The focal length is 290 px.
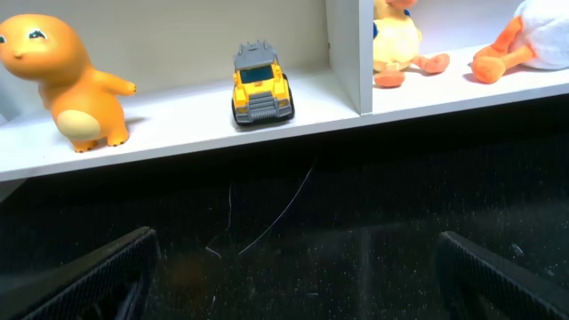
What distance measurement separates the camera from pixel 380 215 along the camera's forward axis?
303 millimetres

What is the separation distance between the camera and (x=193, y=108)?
0.377m

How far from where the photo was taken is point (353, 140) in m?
0.442

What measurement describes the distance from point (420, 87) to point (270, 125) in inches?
6.86

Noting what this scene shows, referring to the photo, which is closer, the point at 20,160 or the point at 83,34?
the point at 20,160

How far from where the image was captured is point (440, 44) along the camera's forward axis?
1.359ft

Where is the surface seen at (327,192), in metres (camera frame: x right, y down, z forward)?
(0.060, 0.038, 0.348)

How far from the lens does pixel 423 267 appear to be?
0.246m

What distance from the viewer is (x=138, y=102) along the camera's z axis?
430mm

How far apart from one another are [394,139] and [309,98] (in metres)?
0.160

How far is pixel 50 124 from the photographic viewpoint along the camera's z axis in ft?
1.367

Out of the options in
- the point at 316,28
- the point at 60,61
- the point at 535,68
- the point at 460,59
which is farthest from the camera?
the point at 316,28

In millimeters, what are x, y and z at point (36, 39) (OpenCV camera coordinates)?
(-221, -111, 262)

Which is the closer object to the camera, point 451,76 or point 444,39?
point 451,76

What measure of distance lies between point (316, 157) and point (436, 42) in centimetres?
24.1

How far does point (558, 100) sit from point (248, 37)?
482 mm

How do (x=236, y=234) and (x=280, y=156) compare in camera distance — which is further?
(x=280, y=156)

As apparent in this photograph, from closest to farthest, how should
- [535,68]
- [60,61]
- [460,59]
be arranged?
[60,61] < [535,68] < [460,59]

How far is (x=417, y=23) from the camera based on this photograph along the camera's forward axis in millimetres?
402

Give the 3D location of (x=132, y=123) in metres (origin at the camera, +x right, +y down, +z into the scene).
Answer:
(-0.187, -0.048, 0.369)

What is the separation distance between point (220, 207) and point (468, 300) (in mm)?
302

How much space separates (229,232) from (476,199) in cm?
26.4

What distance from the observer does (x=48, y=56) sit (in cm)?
26.6
